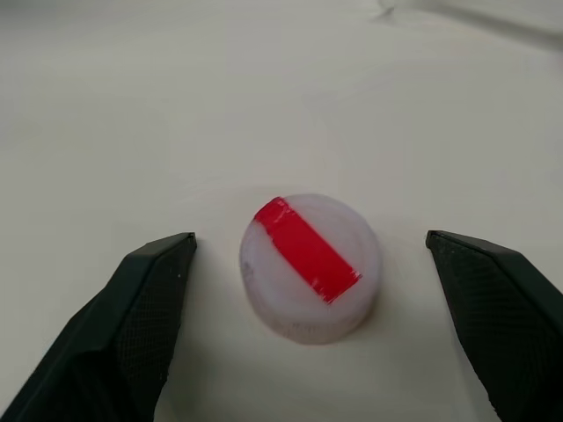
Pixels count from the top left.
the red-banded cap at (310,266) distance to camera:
8 centimeters
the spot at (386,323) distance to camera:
9 centimeters
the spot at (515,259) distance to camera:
7 centimeters
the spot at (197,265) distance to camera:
10 centimeters
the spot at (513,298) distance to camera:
6 centimeters
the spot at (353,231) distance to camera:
9 centimeters
